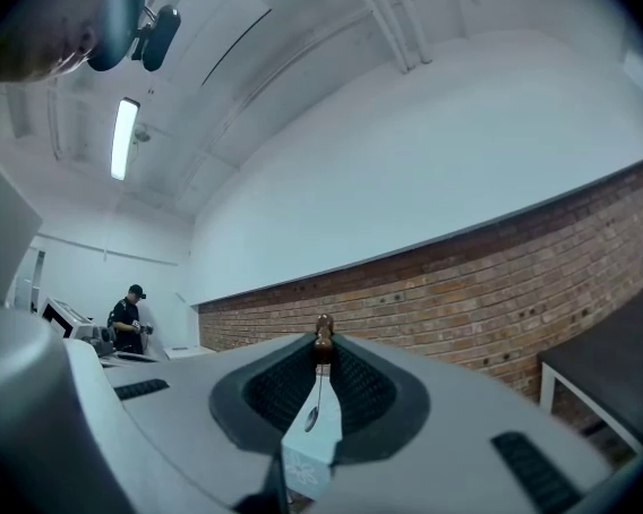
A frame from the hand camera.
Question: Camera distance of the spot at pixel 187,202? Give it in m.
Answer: About 2.468 meters.

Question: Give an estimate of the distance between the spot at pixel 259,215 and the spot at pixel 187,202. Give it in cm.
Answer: About 214.1 centimeters.

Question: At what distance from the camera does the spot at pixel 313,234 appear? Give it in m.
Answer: About 1.072 meters.

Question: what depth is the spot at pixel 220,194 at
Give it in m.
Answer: About 2.253 meters.

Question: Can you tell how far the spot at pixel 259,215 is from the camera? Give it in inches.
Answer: About 57.8 inches.

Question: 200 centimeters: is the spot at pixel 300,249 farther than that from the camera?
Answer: No.

